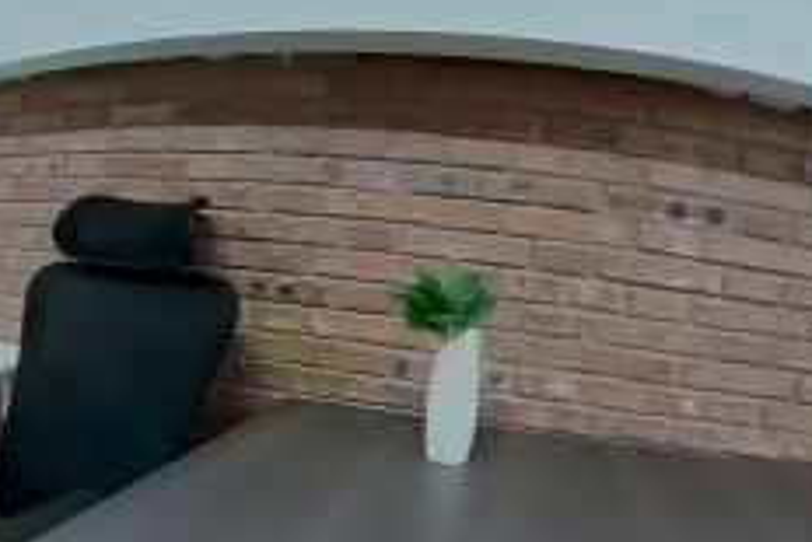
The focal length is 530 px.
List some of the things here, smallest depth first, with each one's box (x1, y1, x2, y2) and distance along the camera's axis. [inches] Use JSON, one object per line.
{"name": "green plant", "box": [388, 269, 497, 343], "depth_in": 28.6}
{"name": "white vase", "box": [424, 329, 483, 465], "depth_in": 30.1}

